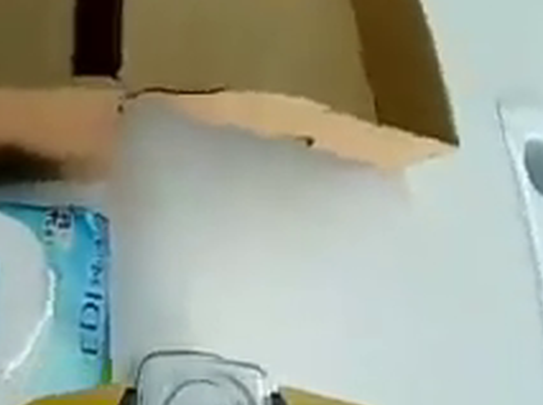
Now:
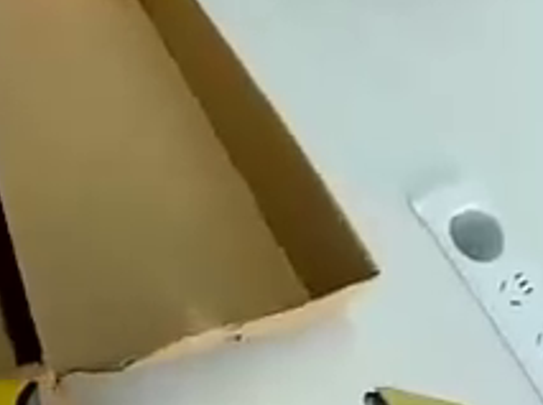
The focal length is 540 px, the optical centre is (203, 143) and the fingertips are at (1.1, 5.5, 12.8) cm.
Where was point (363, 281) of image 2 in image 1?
[440, 142]
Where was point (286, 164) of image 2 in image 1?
[403, 15]
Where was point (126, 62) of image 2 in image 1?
out of view
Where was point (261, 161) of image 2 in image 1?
[377, 8]
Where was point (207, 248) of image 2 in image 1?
[304, 46]
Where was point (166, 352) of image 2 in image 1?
[247, 105]
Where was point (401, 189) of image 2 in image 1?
[495, 96]
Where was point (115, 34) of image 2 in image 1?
out of view
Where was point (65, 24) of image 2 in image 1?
out of view
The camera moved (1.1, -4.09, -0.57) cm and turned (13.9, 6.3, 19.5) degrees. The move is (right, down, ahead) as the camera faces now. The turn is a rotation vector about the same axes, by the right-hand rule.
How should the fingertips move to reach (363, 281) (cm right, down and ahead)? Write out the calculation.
In image 1: (440, 142)
Lens distortion: too large to triangulate
Estimated depth ~ 25.1 cm
Right of the camera ~ 7.8 cm
Down from the camera ~ 6.8 cm
From the fingertips = (right, down, depth) - fingertips = (7.8, 6.8, 25.1) - (1.1, 5.5, 12.8) = (6.7, 1.3, 12.3) cm
Would closing now pinch that exact spot? no
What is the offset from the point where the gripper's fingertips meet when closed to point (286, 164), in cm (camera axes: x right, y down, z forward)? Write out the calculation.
In image 1: (403, 15)
Lens distortion: too large to triangulate
Estimated depth ~ 29.5 cm
Right of the camera = (x - centre x) * depth / focal length = (286 - 203) * 29.5 / 540 = 4.5 cm
Down from the camera = (y - centre y) * depth / focal length = (164 - 143) * 29.5 / 540 = 1.1 cm
From the fingertips = (right, down, depth) - fingertips = (4.5, 1.1, 29.5) - (1.1, 5.5, 12.8) = (3.4, -4.4, 16.7) cm
Would closing now pinch that exact spot? no
